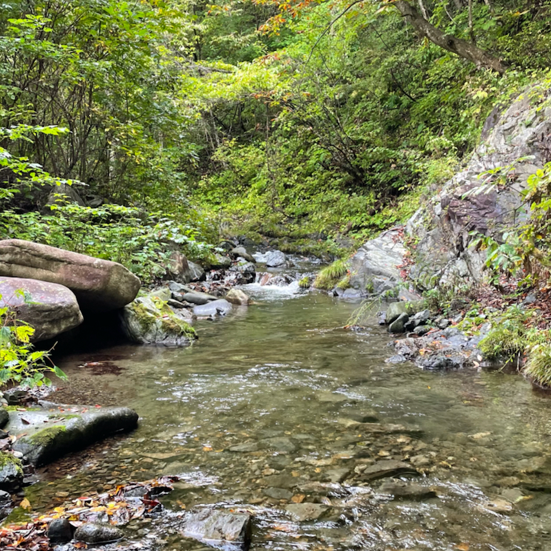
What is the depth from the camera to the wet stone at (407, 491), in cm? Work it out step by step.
Edges: (379, 487), (435, 495)
Real span across the line of sight ≈ 37.7 cm
Apparent span = √((435 - 379)² + (495 - 487)²) = 57 px
Focal length ≈ 480 px
Depth = focal length × real span / apparent span = 480 × 37.7 / 57 = 317.5 cm
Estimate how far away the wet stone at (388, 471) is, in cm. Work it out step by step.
Edges: (361, 475), (415, 467)
Real span across the line of sight ≈ 39.2 cm
Apparent span = √((415 - 361)² + (475 - 467)²) = 55 px
Depth = focal length × real span / apparent span = 480 × 39.2 / 55 = 342.1 cm
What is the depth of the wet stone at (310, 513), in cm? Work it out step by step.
Edges: (285, 512), (330, 509)
Real span across the line of sight ≈ 27.4 cm
Apparent span = √((330 - 285)² + (512 - 509)²) = 45 px
Depth = focal length × real span / apparent span = 480 × 27.4 / 45 = 292.3 cm
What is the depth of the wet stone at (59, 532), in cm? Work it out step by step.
Edges: (47, 530), (74, 530)
Real span across the line of sight ≈ 14.6 cm
Apparent span = 74 - 47 = 27 px
Depth = focal length × real span / apparent span = 480 × 14.6 / 27 = 259.6 cm
